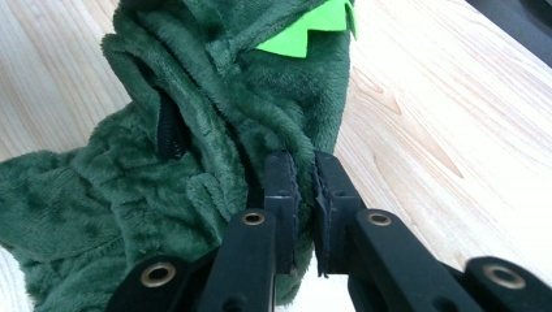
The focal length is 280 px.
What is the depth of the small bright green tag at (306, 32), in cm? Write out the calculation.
Real span: about 3.3 cm
Edges: (263, 50), (354, 14)
Span in the image = sqrt((354 - 263)^2 + (50 - 14)^2) = 98 px
Distance from the camera = focal length * real span / span in the image = 280 * 3.3 / 98 = 9.4 cm
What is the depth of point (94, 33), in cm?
24.6
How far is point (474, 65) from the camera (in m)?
0.283
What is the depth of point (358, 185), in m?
0.214
